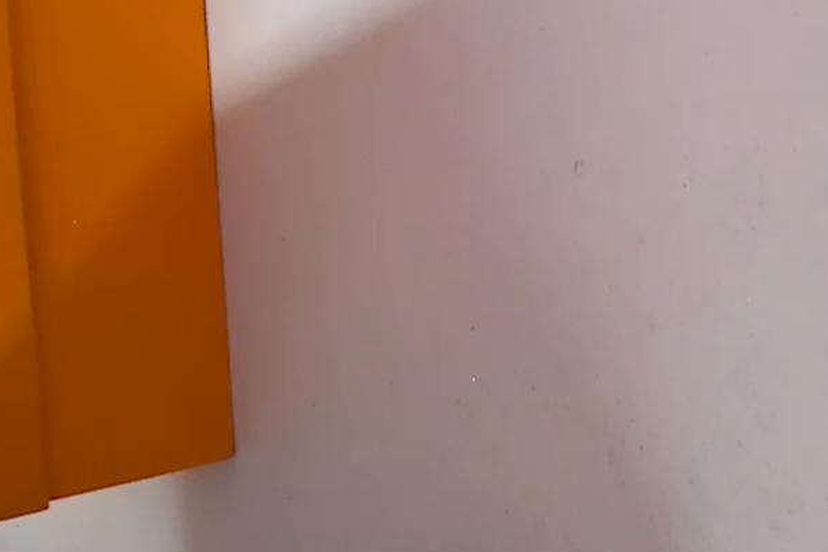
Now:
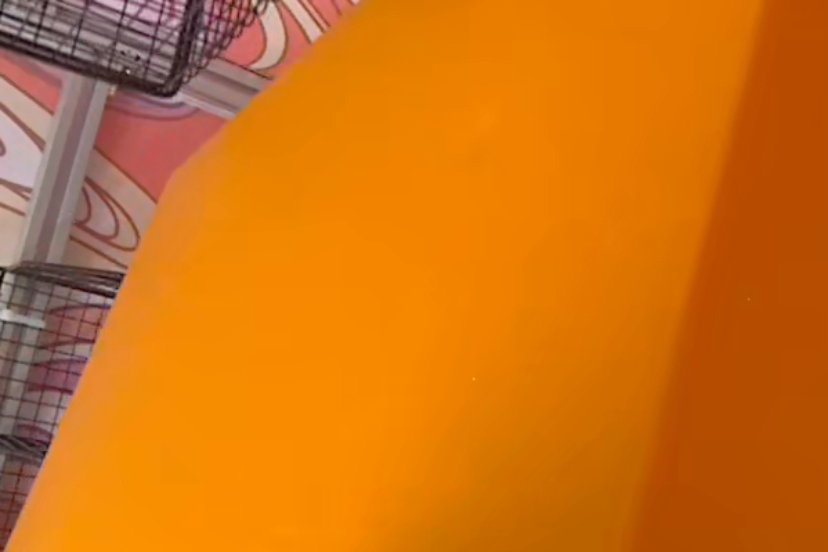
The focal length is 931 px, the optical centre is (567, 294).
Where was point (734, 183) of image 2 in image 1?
moved
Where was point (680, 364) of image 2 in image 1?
moved
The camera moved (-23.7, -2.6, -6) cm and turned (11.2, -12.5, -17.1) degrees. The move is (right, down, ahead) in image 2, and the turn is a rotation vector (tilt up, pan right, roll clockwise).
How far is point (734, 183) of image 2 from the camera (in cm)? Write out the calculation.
Same point in image 1: it moved, so can't triangulate
Estimated depth ~ 8.7 cm
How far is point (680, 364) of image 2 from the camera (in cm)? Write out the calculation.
Same point in image 1: it moved, so can't triangulate
Estimated depth ~ 8.1 cm
